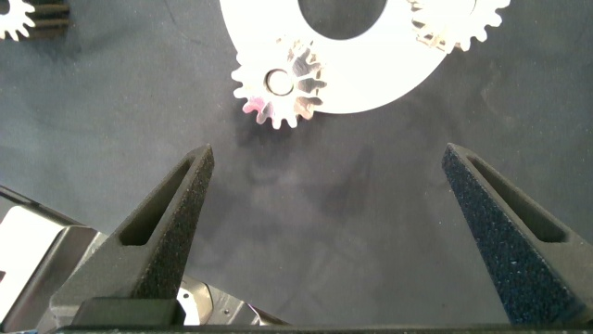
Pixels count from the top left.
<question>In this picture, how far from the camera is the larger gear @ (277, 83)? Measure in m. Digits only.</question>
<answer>0.158</answer>
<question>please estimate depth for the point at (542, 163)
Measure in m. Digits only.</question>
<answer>0.205</answer>
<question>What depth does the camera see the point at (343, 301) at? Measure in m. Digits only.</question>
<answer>0.294</answer>
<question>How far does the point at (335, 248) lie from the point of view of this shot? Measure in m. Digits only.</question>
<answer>0.261</answer>
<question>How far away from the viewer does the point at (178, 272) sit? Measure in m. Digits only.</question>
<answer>0.090</answer>
